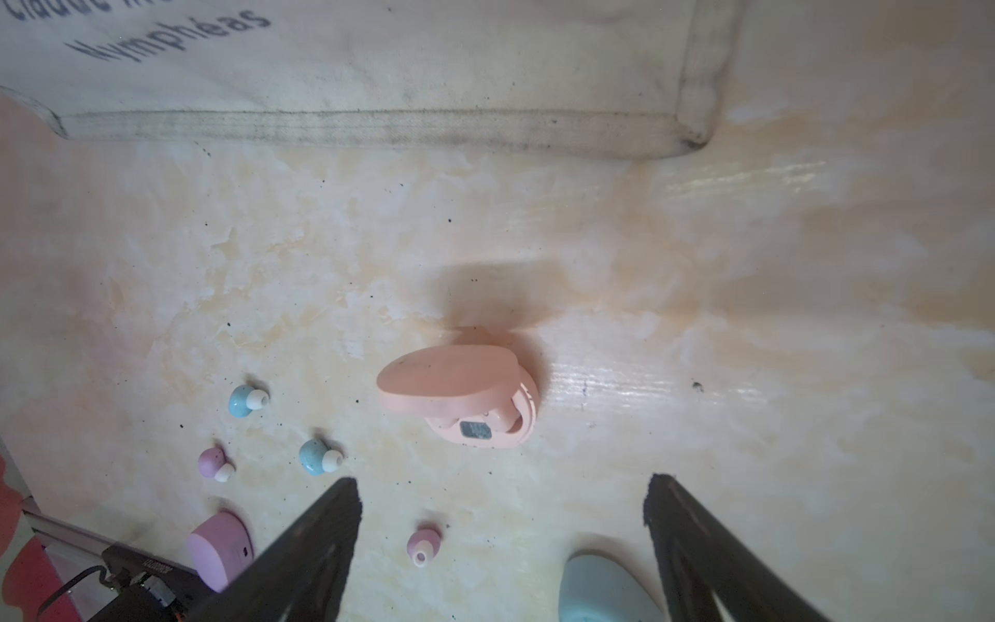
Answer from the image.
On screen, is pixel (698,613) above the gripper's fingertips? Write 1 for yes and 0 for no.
0.
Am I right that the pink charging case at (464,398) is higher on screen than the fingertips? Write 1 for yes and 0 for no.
1.
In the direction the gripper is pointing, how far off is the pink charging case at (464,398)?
30 millimetres.
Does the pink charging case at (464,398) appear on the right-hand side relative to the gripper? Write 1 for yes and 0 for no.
0
